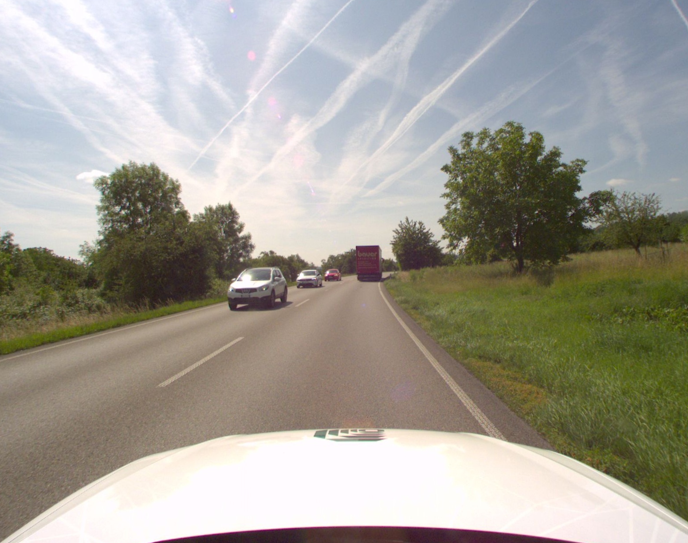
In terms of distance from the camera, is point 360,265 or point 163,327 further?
point 360,265

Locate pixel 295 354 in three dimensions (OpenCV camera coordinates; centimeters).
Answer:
(-85, 146, 761)

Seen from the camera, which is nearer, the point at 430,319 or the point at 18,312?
the point at 430,319

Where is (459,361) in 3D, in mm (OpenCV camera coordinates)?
(1865, 1431, 6936)

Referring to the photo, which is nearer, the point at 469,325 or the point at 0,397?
the point at 0,397

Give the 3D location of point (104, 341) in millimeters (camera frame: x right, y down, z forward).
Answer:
(-5520, 1584, 9942)

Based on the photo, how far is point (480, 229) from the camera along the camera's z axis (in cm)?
2824

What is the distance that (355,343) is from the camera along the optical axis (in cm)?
881

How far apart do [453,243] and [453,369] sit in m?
23.3

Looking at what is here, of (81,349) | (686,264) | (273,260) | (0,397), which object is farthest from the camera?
(273,260)

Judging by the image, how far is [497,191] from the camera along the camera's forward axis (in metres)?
29.4

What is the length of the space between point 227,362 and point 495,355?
4399 mm

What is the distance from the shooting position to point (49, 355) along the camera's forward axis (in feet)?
27.3

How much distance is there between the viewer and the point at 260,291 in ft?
57.5

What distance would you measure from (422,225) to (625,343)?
210ft

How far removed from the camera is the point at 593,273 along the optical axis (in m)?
19.0

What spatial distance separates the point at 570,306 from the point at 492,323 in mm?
3003

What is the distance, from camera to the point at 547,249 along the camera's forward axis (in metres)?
27.1

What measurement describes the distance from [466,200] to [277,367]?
2312cm

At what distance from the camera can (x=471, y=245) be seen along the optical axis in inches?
1098

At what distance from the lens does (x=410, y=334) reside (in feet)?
32.3

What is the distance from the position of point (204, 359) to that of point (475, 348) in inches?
183

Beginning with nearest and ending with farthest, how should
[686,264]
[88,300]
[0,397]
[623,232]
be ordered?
[0,397]
[686,264]
[88,300]
[623,232]
